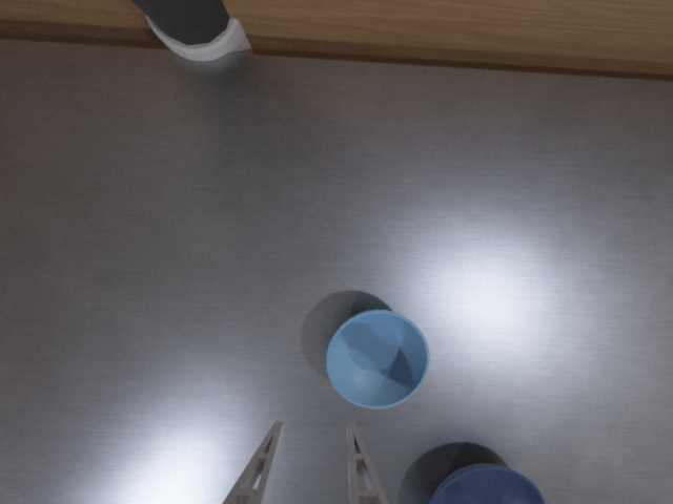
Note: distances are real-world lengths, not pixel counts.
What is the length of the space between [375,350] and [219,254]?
0.661 ft

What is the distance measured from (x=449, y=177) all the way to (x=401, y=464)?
33.9 centimetres

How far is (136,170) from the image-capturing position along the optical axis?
0.347 meters

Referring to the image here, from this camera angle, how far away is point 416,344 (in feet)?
1.188

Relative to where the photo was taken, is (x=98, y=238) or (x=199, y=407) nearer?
(x=98, y=238)

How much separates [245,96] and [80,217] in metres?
0.213

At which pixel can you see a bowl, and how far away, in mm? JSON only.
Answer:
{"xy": [378, 359], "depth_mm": 381}

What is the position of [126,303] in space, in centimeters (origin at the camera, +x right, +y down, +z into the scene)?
(-22.7, 5.6, 36.6)

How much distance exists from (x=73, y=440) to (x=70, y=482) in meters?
0.054

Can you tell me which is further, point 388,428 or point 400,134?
point 388,428

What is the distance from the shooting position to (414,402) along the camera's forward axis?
1.292 ft

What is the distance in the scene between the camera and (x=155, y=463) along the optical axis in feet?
1.287

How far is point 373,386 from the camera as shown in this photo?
1.224 ft

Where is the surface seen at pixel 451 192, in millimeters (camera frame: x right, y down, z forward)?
(123, -64, 362)

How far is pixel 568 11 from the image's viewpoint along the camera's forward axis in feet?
0.915

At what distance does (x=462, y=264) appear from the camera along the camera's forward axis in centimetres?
37.3

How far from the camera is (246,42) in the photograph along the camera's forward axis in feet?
1.157

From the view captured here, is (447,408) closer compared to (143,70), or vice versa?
(143,70)
